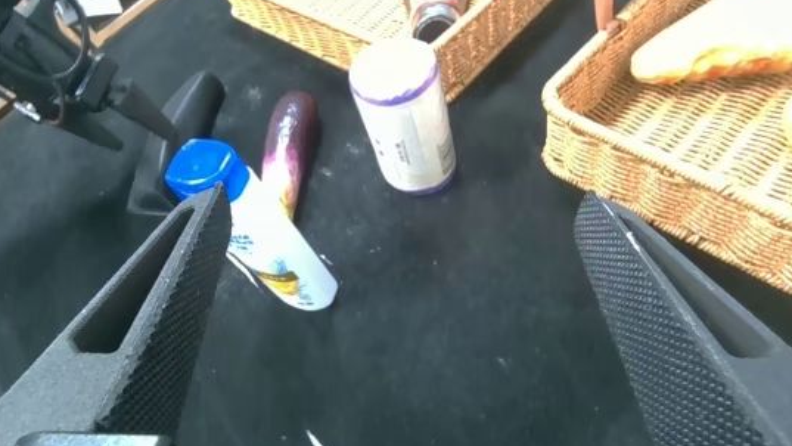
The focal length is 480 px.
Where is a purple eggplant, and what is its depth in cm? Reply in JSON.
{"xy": [292, 126], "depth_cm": 45.4}
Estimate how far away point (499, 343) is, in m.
0.323
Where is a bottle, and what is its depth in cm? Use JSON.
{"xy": [270, 247], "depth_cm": 30.6}
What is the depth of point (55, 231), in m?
0.527
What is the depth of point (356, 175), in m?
0.443
